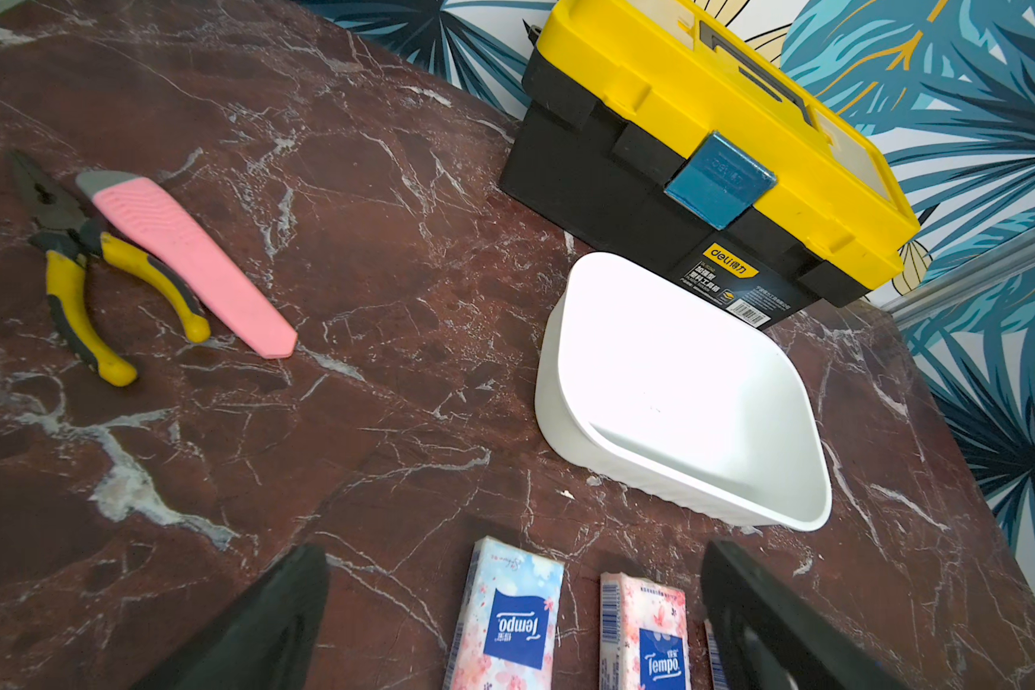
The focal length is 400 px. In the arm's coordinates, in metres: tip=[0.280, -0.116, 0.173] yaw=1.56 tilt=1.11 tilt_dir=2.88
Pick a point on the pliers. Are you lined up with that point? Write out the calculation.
Pliers: pixel (70, 239)
Where the gripper would land if lowered straight down: (382, 587)
Offset right in the image ~ -0.200 m
Offset up in the image ~ 0.154 m
Image right, in the arm's axes = (cos(yaw), sin(yaw)) = (cos(1.56), sin(1.56)) = (0.011, 1.000)
Image up, in the arm's axes = (-sin(yaw), cos(yaw)) = (-1.000, 0.011)
Move = offset right * image right + offset up * image up = -0.200 * (0.011, 1.000) + 0.154 * (-1.000, 0.011) = (-0.156, -0.198) m
Goal = tip + move = (0.280, -0.116) + (-0.156, -0.198) = (0.124, -0.314) m
Distance to move = sqrt((-0.156)**2 + (-0.198)**2) = 0.252 m
Lined up (within 0.02 m)? 0.252 >= 0.02, so no
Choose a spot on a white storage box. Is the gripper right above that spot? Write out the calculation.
White storage box: pixel (670, 397)
Where the gripper would land if lowered straight down: (382, 587)
Offset right in the image ~ 0.235 m
Offset up in the image ~ 0.147 m
Image right, in the arm's axes = (cos(yaw), sin(yaw)) = (cos(1.56), sin(1.56)) = (0.011, 1.000)
Image up, in the arm's axes = (-sin(yaw), cos(yaw)) = (-1.000, 0.011)
Move = offset right * image right + offset up * image up = 0.235 * (0.011, 1.000) + 0.147 * (-1.000, 0.011) = (-0.144, 0.237) m
Goal = tip + move = (0.280, -0.116) + (-0.144, 0.237) = (0.136, 0.121) m
Distance to move = sqrt((-0.144)**2 + 0.237**2) = 0.277 m
Lined up (within 0.02 m)? 0.277 >= 0.02, so no
